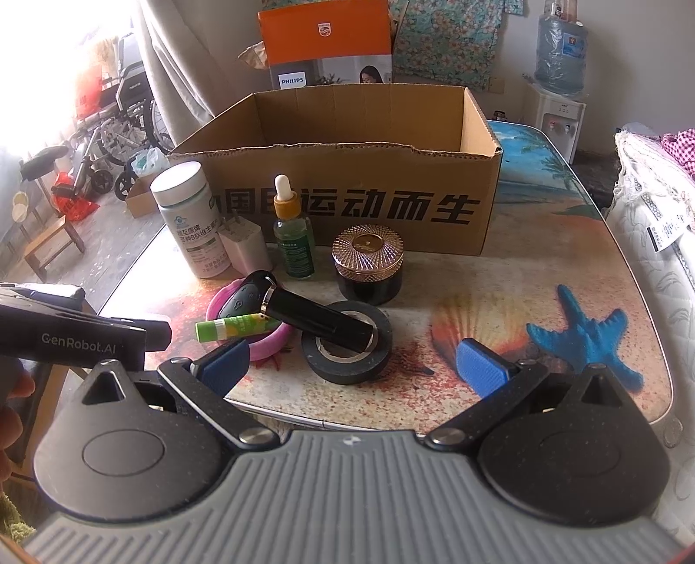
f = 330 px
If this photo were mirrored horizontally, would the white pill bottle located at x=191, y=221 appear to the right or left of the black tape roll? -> Right
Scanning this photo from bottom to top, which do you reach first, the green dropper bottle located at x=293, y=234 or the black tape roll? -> The black tape roll
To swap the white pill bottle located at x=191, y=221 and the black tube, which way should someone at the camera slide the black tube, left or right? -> Left
